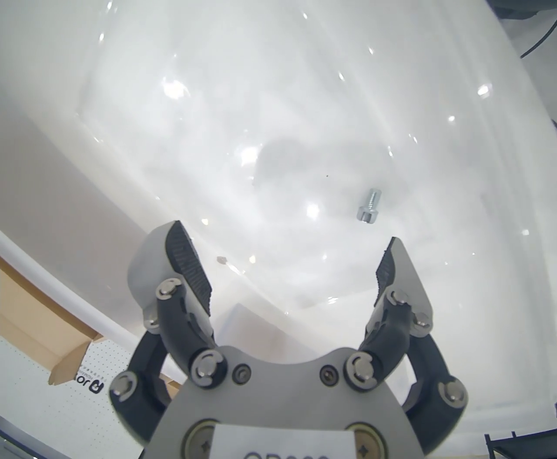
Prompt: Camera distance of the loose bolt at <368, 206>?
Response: 0.142 m

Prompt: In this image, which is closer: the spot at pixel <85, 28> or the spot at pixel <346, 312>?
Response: The spot at pixel <85, 28>

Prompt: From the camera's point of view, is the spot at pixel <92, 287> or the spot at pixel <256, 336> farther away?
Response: The spot at pixel <256, 336>

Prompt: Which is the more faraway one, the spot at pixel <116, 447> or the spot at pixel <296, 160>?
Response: The spot at pixel <116, 447>

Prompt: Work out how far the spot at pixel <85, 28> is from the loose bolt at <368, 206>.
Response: 0.217 m

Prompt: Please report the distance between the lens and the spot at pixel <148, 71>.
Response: 0.126 m

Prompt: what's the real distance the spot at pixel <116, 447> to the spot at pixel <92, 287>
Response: 2.039 m

